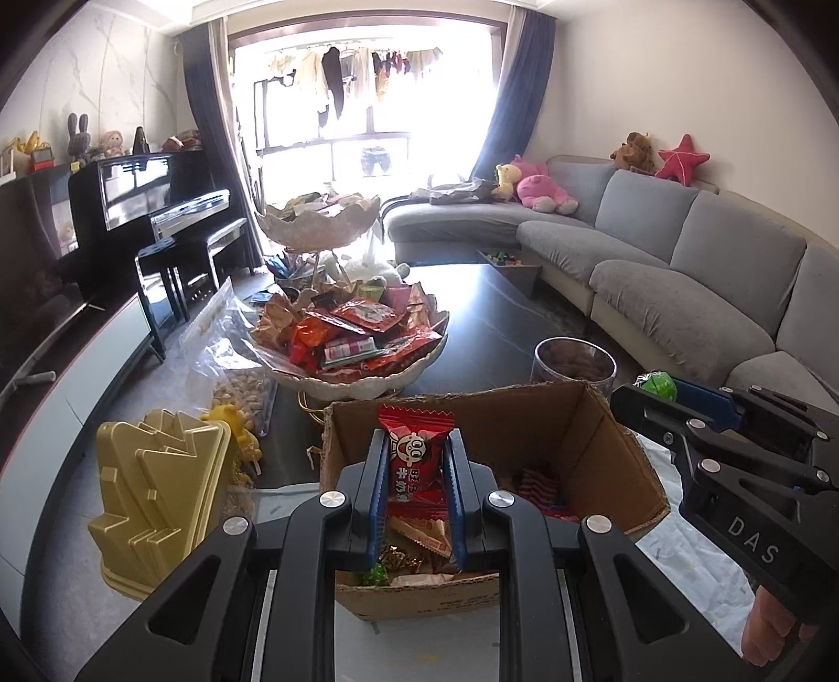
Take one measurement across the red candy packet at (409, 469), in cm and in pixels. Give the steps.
Physical size ≈ 3.5 cm
Edges: (405, 502), (417, 410)
Apparent size = √((417 − 405)² + (502 − 410)²) = 93 px
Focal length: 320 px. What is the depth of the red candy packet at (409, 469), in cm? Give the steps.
Distance from the camera = focal length × physical size ÷ apparent size = 320 × 3.5 ÷ 93 = 12.0 cm
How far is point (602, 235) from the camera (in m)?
1.481
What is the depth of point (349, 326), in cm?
42.8
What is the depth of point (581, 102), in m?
1.741
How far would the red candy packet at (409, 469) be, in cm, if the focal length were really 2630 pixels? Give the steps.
Distance from the camera = focal length × physical size ÷ apparent size = 2630 × 3.5 ÷ 93 = 99.0 cm
